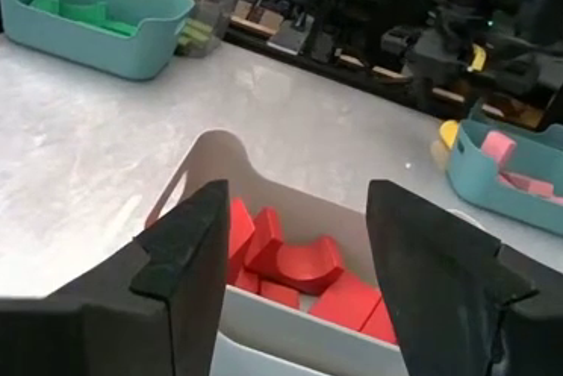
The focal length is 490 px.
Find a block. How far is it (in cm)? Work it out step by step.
Position in the image: (345, 305)
Edges: (327, 291), (369, 318)
Size in the image = sqrt((369 - 327)**2 + (318 - 291)**2) = 50 px
Real size ~ 3.0 cm
Depth = focal length * real size / size in the image = 490 * 3.0 / 50 = 29.4 cm
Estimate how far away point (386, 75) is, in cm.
85.9
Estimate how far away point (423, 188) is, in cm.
53.7
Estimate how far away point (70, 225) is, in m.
0.334
